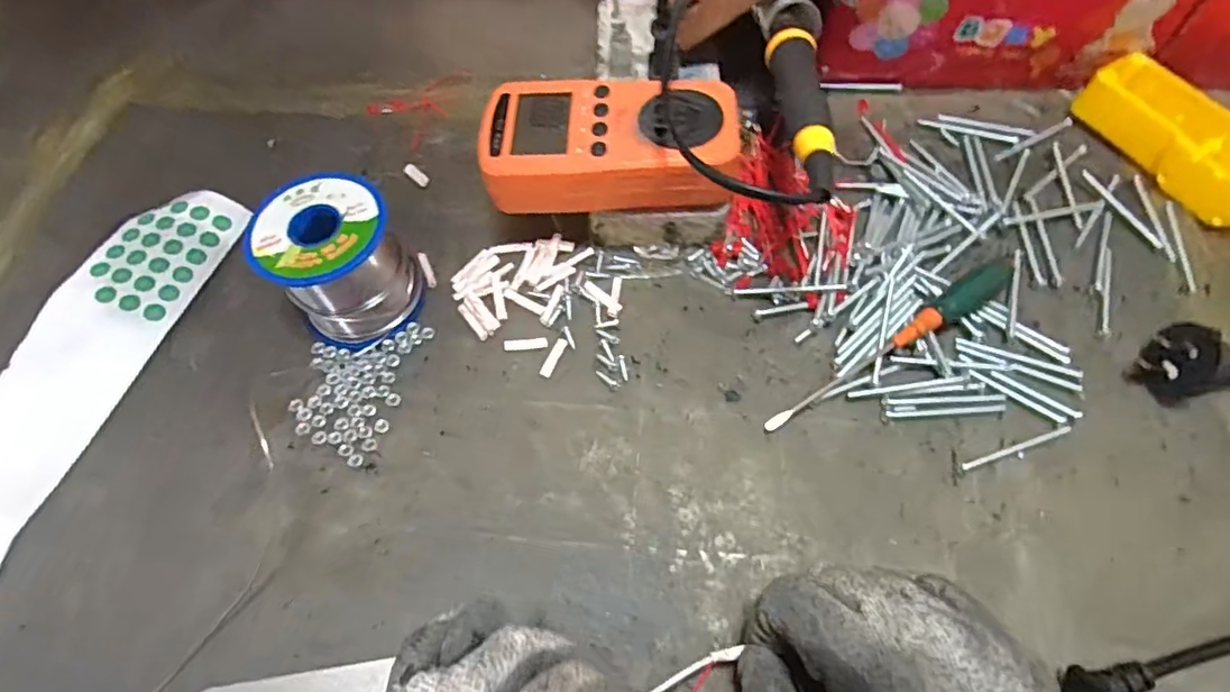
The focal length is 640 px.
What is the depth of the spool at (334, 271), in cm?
32.7
